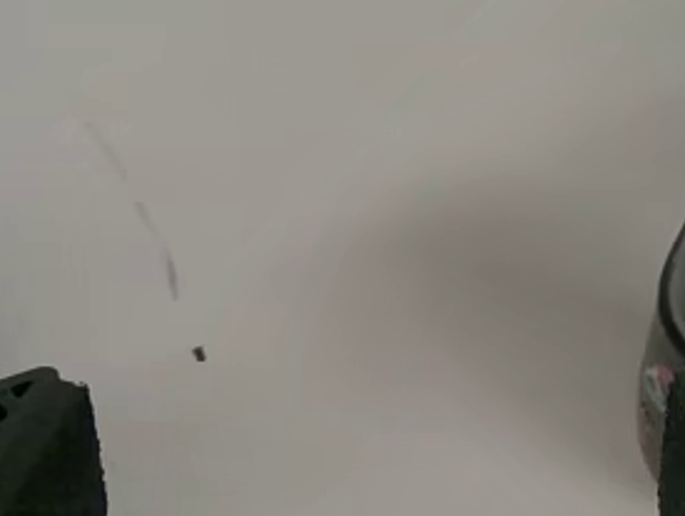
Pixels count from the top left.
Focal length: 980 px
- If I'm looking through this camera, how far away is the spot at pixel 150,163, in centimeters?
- About 40.8 centimeters from the camera.
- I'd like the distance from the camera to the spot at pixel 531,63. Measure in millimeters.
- Around 400 millimeters.
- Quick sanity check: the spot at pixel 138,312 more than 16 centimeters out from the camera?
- Yes.
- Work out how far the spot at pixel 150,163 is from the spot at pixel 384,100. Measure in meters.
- 0.099 meters
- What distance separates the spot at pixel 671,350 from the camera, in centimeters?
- Approximately 21.8 centimeters.
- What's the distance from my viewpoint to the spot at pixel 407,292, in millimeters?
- 360 millimeters.
